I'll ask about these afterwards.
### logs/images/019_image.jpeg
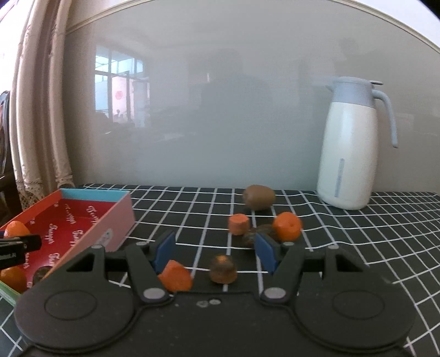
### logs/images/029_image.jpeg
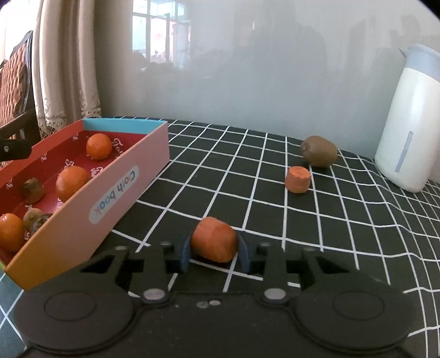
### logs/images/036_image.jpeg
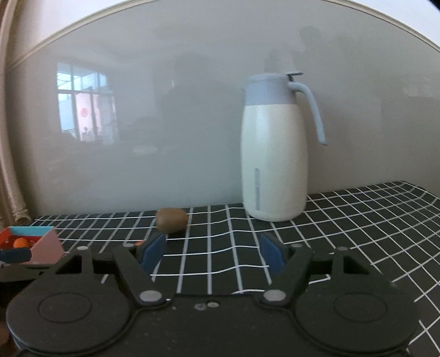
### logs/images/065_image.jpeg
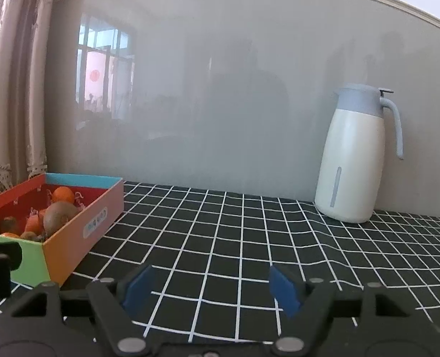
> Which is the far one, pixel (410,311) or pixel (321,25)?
Pixel (321,25).
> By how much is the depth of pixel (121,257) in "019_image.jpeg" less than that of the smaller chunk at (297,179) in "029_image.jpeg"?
143mm.
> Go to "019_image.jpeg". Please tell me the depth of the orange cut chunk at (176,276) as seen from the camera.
188mm.
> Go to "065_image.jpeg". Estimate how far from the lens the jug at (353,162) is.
448mm.
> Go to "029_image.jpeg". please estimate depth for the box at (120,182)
172mm.
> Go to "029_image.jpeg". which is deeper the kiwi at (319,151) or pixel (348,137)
Pixel (348,137).
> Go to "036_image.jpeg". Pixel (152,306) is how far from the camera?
49mm.
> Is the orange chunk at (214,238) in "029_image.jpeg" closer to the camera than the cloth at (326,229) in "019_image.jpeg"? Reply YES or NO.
YES.
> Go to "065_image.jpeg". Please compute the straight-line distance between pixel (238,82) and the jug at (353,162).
295mm.
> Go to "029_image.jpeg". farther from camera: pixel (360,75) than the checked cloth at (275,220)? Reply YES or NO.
YES.
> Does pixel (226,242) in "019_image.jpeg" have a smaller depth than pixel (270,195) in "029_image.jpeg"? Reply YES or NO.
NO.
